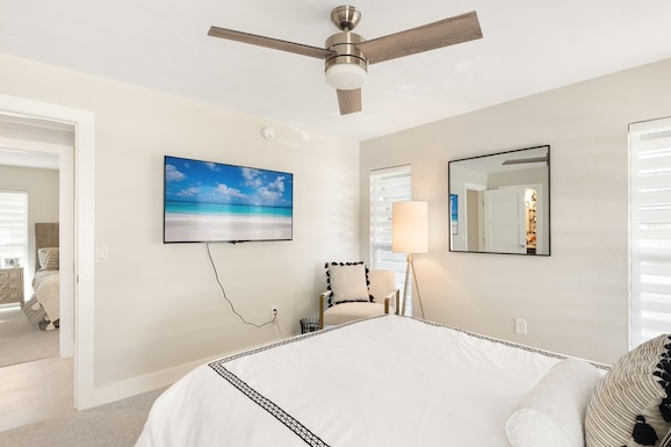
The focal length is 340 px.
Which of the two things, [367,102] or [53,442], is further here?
[367,102]

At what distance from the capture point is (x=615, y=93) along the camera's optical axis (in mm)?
2446

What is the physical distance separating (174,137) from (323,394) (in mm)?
2582

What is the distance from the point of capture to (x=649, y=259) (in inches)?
92.0

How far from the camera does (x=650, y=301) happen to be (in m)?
2.31

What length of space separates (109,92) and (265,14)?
1.63 meters

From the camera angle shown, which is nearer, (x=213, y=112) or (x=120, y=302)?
(x=120, y=302)

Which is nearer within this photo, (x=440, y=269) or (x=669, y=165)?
(x=669, y=165)

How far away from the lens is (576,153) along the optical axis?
2.64 meters

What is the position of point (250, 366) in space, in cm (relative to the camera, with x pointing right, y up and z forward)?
(-41, -69, 163)

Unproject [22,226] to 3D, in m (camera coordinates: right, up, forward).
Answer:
(-5.30, -0.06, 5.87)

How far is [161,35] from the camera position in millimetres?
2066

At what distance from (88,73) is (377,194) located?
302 centimetres

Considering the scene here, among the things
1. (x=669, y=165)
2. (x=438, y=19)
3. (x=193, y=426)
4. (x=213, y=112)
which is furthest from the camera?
(x=213, y=112)

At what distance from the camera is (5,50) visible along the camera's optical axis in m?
2.27

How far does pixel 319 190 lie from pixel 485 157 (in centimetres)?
184

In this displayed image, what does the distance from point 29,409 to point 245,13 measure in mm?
3182

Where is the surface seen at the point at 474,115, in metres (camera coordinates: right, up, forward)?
(1.36, 1.06, 3.26)

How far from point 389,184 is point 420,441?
3.38 metres

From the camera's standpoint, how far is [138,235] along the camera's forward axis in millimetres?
2815

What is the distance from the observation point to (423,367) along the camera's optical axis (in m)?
1.59

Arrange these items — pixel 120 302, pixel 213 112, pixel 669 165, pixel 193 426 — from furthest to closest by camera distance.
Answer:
pixel 213 112 > pixel 120 302 > pixel 669 165 > pixel 193 426

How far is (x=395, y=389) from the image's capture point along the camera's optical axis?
1.37 meters
